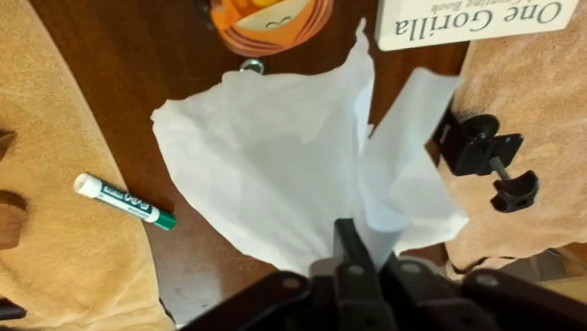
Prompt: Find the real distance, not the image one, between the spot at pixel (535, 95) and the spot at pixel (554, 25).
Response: Roughly 8.7 centimeters in a straight line.

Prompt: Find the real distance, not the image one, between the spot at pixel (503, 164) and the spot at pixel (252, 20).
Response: Roughly 30.9 centimeters in a straight line.

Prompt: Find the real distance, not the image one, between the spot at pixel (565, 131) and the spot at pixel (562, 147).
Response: Roughly 3.1 centimeters in a straight line.

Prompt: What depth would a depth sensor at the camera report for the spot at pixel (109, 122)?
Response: Close to 39.9 centimeters.

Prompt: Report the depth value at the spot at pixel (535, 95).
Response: Estimated at 48.7 centimeters.

